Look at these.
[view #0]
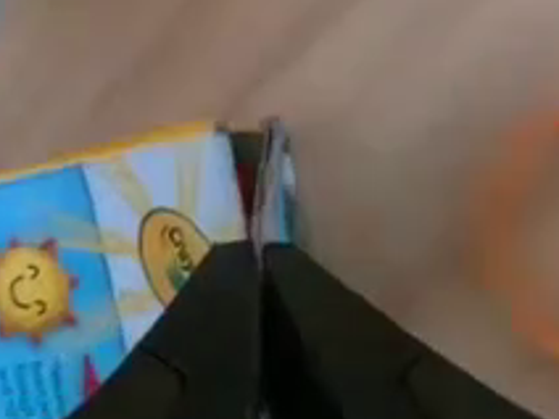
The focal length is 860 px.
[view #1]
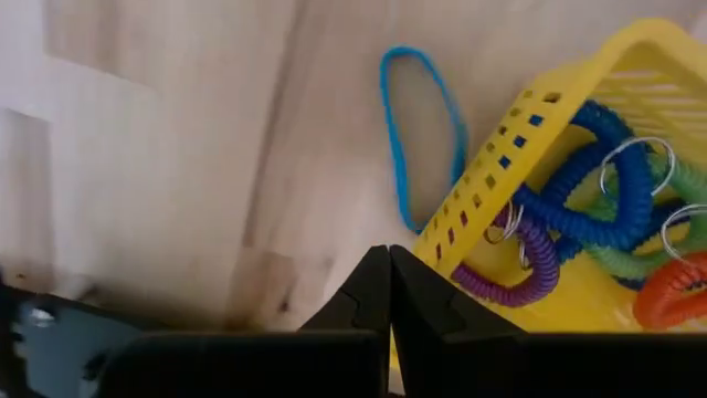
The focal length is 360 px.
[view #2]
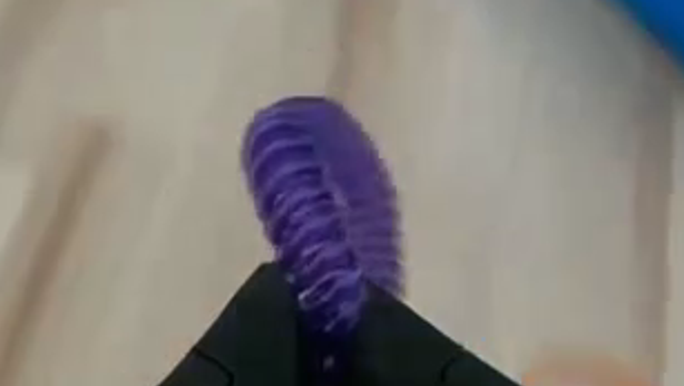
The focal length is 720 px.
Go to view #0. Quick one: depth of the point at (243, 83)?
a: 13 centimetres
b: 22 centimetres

a: 13 centimetres

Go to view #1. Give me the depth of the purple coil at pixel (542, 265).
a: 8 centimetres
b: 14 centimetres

b: 14 centimetres

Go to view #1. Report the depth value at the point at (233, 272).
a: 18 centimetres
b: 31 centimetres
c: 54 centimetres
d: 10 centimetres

a: 18 centimetres

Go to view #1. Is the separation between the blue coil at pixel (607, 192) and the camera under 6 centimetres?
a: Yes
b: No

b: No

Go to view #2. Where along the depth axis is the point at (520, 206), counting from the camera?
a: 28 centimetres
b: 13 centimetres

a: 28 centimetres

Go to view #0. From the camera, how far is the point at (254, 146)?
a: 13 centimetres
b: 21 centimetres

a: 13 centimetres

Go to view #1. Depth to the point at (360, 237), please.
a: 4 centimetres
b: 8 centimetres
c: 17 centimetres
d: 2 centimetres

c: 17 centimetres

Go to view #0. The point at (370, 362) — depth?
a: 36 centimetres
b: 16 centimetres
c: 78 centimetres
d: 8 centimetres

d: 8 centimetres

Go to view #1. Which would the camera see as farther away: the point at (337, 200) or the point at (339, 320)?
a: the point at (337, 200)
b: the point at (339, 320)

a: the point at (337, 200)

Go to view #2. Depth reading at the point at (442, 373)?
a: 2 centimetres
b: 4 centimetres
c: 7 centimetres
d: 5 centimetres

c: 7 centimetres

